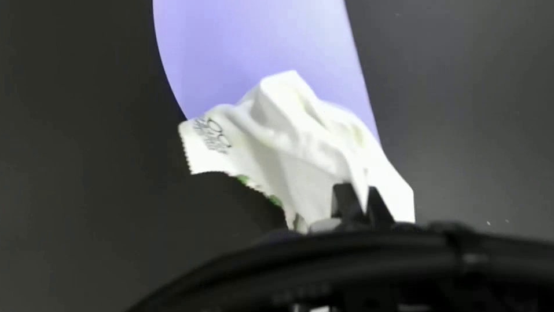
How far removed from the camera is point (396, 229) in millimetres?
121

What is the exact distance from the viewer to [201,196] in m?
0.30

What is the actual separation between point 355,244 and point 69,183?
246mm

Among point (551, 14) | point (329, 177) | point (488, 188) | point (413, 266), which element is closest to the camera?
point (413, 266)

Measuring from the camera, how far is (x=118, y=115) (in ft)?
0.93

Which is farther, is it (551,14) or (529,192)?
(529,192)

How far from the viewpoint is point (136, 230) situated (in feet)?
1.00

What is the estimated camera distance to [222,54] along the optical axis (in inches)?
10.72

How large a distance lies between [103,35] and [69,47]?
0.077ft

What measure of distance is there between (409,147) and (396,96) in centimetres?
3.6

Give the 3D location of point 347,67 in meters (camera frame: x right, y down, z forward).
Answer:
(0.045, -0.057, 0.274)

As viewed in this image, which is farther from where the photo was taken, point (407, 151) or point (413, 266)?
point (407, 151)

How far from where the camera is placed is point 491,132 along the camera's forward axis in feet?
0.93

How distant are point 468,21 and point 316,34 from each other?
3.72 inches

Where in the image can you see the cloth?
[307, 145]

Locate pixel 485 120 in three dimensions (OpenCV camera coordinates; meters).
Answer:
(0.139, -0.023, 0.282)

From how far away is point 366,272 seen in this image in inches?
3.88

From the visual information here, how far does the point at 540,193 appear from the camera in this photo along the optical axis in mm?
295
